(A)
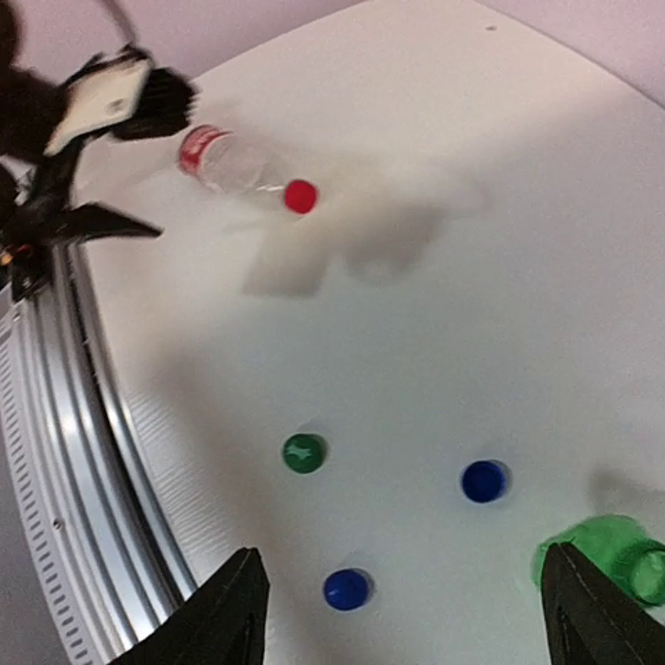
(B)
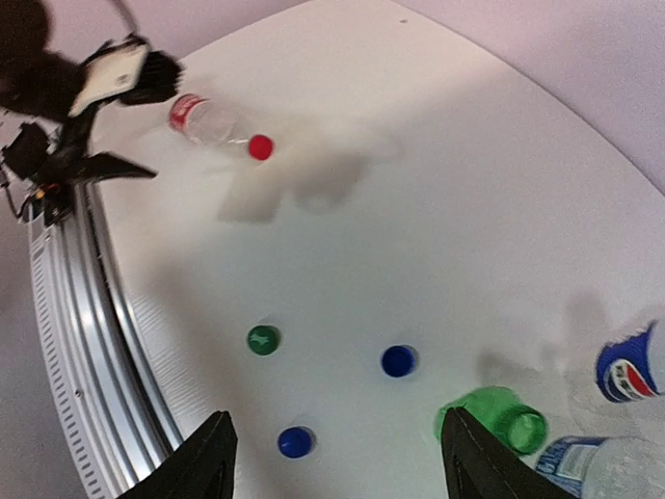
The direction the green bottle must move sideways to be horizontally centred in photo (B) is left.
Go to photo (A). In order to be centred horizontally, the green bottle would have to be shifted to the left.
